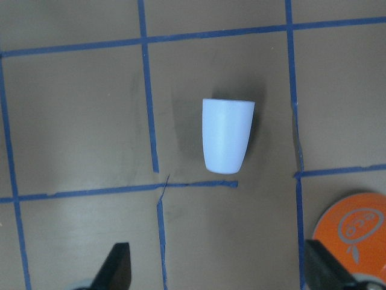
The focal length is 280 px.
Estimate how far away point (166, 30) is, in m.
0.45
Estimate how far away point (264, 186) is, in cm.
47.4
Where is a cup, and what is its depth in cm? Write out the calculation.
Position in the image: (227, 135)
Edges: (223, 173), (228, 99)
Size in pixels = √((228 - 223)² + (173 - 99)²) = 74 px
Physical size ≈ 10.8 cm
Distance from the camera = focal length · physical size / size in pixels = 280 · 10.8 / 74 = 40.9 cm
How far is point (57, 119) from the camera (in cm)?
46.6
